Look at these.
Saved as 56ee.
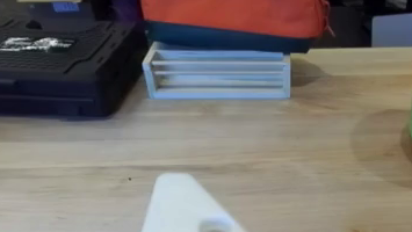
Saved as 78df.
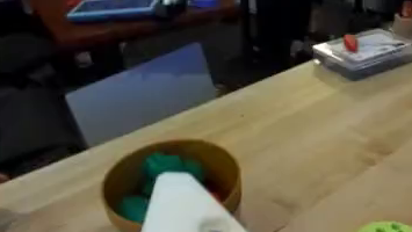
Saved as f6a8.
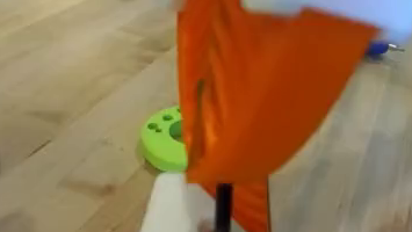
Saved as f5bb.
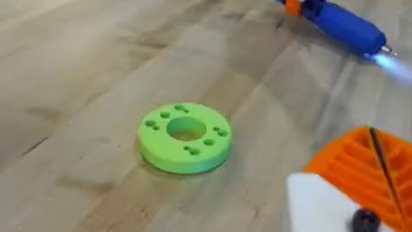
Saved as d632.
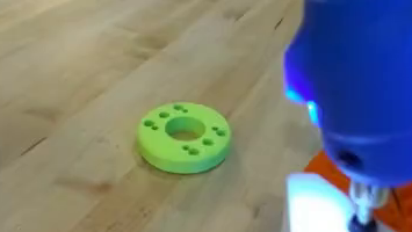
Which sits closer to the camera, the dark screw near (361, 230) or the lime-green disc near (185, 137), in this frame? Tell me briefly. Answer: Closer: the dark screw
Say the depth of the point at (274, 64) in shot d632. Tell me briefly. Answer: About 56.6 centimetres.
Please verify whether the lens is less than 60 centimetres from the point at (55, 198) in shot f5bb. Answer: yes
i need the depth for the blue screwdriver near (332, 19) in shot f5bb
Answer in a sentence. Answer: It's 60.7 centimetres away.
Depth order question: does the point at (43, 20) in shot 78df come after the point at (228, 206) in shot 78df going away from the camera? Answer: yes
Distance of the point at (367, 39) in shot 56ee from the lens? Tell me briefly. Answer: 151.2 centimetres, roughly.
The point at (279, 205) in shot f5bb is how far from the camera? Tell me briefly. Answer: Around 36.5 centimetres.
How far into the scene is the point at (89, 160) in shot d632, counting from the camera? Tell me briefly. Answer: Roughly 39.9 centimetres from the viewpoint.
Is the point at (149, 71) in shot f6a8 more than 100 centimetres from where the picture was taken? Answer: no
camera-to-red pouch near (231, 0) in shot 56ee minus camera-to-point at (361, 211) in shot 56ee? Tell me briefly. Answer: Close to 15.2 centimetres.
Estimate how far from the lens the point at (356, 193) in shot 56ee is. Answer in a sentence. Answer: The point at (356, 193) in shot 56ee sits about 39.0 centimetres away.
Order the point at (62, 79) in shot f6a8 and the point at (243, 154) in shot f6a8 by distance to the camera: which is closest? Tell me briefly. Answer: Closer: the point at (243, 154) in shot f6a8
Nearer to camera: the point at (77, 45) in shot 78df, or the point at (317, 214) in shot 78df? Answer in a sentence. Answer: The point at (317, 214) in shot 78df is in front.
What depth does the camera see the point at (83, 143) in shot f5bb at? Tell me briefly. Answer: Estimated at 41.7 centimetres.
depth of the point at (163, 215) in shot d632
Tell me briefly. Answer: Somewhere near 35.2 centimetres.
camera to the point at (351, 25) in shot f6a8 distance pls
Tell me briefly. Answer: Roughly 8.4 centimetres.
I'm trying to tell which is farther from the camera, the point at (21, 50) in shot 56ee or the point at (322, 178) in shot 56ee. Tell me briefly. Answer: the point at (21, 50) in shot 56ee
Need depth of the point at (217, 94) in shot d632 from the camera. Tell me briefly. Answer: Maybe 49.8 centimetres.
